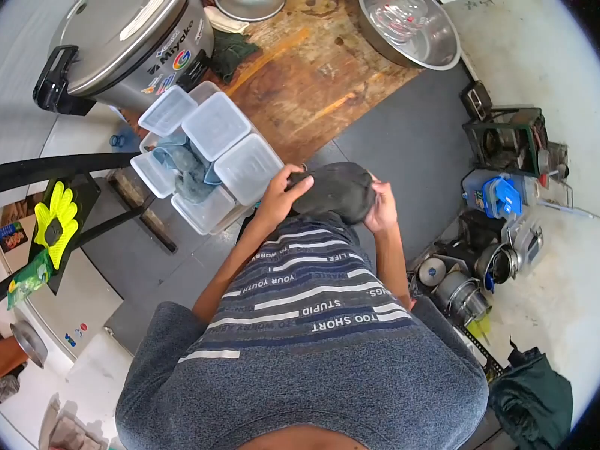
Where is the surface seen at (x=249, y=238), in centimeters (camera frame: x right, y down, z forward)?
(-8.9, 2.4, 39.6)

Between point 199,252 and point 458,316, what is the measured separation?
1764 mm

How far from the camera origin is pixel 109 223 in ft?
3.303

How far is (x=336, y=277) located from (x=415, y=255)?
1661 millimetres

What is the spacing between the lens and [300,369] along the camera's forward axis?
187 mm

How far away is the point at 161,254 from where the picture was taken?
1.391 m

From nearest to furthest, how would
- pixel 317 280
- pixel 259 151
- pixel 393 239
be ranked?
pixel 317 280
pixel 393 239
pixel 259 151

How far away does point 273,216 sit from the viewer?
40.2 centimetres

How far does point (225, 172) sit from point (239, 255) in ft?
0.828

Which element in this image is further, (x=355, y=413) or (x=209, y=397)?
(x=209, y=397)

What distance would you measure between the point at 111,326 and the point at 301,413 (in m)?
2.343

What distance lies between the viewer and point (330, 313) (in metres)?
0.249

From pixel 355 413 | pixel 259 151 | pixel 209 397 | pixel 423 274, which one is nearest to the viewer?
pixel 355 413

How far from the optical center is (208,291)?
1.296 ft

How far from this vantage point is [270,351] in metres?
0.211

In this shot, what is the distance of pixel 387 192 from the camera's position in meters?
0.405

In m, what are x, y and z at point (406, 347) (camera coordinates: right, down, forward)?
(0.110, 0.124, 0.193)

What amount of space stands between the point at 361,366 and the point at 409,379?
0.051 m

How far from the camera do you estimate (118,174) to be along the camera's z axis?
3.970 feet

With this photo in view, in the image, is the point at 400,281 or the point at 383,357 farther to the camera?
the point at 400,281

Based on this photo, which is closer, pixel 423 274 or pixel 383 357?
pixel 383 357

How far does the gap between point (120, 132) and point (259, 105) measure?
0.751 meters

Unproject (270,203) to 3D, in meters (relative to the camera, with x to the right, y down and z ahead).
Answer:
(-0.051, -0.037, 0.405)
